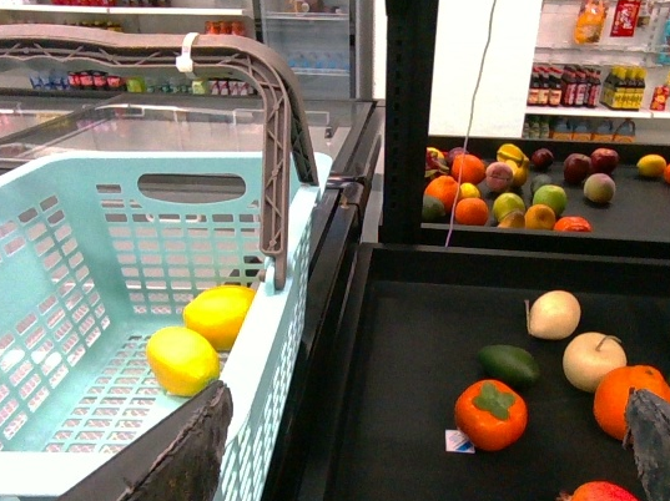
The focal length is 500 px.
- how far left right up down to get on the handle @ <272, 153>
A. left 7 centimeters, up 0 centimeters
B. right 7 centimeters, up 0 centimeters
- A.
